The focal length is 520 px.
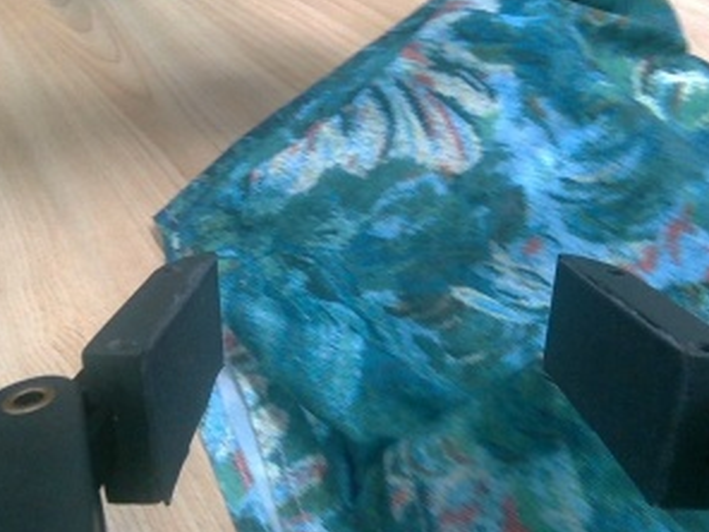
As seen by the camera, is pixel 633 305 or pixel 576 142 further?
pixel 576 142

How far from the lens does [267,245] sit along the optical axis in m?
0.17

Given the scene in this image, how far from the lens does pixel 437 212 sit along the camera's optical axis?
0.18m

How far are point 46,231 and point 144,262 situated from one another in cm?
4.3

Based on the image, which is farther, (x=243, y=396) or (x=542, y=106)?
(x=542, y=106)

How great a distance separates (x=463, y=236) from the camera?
0.563ft

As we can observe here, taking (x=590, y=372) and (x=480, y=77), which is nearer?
(x=590, y=372)

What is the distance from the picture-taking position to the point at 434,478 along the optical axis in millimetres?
130

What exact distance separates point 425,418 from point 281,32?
215mm

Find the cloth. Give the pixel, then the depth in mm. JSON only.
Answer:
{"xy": [408, 260], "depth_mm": 169}

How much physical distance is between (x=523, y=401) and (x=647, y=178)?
0.10 metres

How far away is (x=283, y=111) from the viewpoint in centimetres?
20.9

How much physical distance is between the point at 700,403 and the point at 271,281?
0.12 meters

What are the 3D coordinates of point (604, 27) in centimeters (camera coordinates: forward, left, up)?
(19.5, -9.4, 8.9)

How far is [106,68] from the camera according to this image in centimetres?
25.0

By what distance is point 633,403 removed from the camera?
79mm

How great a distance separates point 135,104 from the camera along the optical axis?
23.3 centimetres

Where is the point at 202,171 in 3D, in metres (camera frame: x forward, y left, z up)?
(0.200, 0.059, 0.037)
